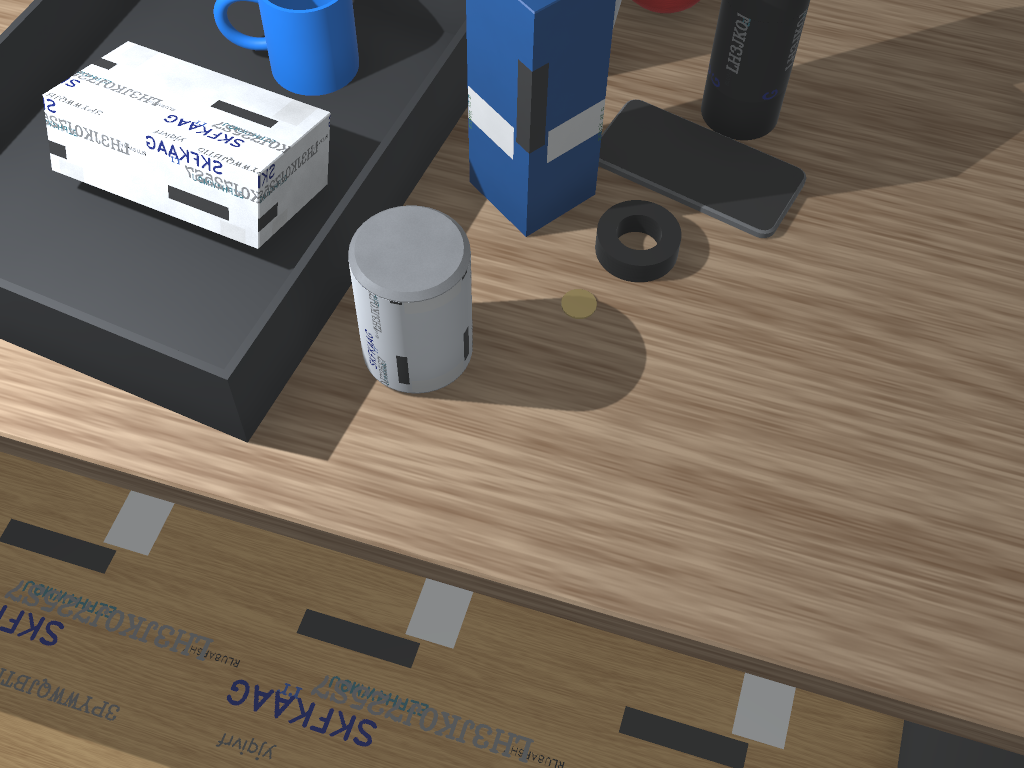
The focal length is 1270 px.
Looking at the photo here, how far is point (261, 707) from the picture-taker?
141.6cm

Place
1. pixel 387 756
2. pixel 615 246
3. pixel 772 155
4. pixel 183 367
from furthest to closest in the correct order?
pixel 387 756 → pixel 772 155 → pixel 615 246 → pixel 183 367

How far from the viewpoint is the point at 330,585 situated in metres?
1.496

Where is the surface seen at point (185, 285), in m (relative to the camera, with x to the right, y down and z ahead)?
(-0.227, -0.068, 0.878)

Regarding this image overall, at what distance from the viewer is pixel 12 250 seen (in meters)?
0.893

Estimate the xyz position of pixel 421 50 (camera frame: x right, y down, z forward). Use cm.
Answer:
(-7.2, -26.5, 100.6)

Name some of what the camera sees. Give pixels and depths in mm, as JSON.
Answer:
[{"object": "phone", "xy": [700, 168], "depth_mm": 937}, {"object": "coin", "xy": [578, 303], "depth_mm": 876}]

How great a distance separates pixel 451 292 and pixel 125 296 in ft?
0.846

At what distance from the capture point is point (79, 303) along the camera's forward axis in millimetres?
869

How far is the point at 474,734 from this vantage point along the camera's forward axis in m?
1.403

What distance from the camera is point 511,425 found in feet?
2.707

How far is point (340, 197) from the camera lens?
0.923m

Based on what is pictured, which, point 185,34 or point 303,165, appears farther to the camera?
point 185,34

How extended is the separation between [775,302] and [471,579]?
0.293 metres

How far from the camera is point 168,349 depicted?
763 millimetres

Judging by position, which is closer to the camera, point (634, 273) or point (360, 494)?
point (360, 494)

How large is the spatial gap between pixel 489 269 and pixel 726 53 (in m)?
0.230

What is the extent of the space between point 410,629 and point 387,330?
0.763m
